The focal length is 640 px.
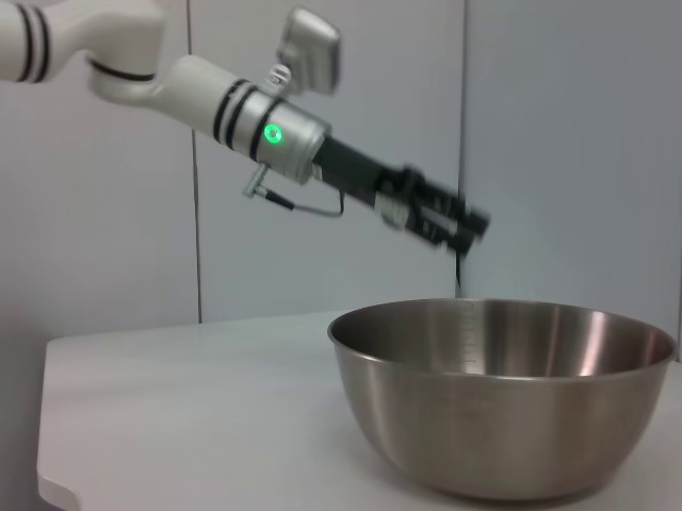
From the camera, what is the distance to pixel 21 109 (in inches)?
30.10

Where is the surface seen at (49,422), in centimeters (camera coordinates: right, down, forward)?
(-23.9, 13.2, 52.1)

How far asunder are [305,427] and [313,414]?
0.028 metres

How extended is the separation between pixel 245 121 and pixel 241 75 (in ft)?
1.184

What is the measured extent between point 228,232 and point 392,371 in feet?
1.850

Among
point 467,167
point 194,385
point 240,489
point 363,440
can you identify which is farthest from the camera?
point 467,167

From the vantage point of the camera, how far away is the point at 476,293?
3.364 ft

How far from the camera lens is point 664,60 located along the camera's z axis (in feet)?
2.169

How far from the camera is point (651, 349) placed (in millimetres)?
421

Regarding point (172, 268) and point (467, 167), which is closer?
point (172, 268)

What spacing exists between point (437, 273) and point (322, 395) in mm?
497

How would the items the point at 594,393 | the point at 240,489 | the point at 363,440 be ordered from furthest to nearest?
the point at 363,440 > the point at 240,489 > the point at 594,393

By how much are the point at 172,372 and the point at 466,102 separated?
62.6 centimetres

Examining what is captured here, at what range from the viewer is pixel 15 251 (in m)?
0.779

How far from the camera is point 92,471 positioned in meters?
0.431

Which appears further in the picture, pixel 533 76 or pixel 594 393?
pixel 533 76

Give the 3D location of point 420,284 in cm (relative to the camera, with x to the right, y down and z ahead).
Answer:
(11.5, 4.4, 103.0)

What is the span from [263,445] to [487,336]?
196mm

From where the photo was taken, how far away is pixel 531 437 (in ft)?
1.133

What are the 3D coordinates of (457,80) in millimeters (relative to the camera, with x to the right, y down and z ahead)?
(171, -276, 1011)

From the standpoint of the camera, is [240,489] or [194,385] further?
[194,385]

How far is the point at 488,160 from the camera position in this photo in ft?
3.188

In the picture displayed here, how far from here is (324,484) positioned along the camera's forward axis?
1.344ft
